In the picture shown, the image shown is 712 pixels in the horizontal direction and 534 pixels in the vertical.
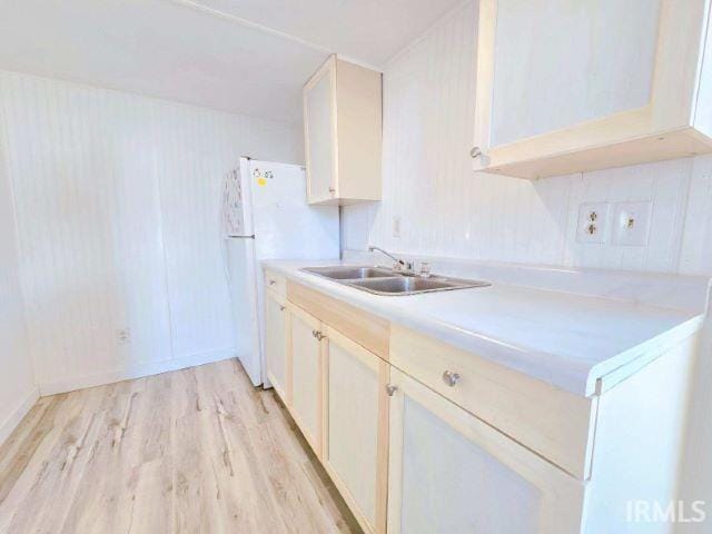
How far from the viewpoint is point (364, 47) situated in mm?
1630

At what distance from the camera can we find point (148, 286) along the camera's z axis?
2.36 m

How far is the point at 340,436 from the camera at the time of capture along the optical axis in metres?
1.16

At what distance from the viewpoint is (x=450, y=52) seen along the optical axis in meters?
1.39

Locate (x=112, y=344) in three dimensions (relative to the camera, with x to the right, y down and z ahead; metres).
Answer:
(-1.81, 0.58, 2.27)

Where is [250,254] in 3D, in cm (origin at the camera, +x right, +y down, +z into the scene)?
(-71, -9, 205)

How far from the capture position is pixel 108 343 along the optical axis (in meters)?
2.26

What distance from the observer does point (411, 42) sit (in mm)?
1583

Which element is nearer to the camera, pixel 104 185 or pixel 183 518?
pixel 183 518

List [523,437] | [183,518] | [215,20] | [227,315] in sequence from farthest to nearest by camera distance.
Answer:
1. [227,315]
2. [215,20]
3. [183,518]
4. [523,437]

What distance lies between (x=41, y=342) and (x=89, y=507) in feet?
4.60

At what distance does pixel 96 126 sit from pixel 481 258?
264 cm

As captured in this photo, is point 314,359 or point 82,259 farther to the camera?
point 82,259

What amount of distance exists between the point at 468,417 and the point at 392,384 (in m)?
0.26

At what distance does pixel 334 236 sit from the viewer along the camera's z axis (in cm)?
237

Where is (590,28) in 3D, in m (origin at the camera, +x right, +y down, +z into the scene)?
(0.51, -0.52, 0.67)

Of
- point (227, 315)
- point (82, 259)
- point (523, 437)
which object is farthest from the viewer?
point (227, 315)

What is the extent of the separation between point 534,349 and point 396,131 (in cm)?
157

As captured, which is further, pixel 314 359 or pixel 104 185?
pixel 104 185

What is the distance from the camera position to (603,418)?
0.46 m

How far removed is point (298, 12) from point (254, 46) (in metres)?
0.38

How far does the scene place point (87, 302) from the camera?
2.18m

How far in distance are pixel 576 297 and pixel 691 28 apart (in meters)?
0.65
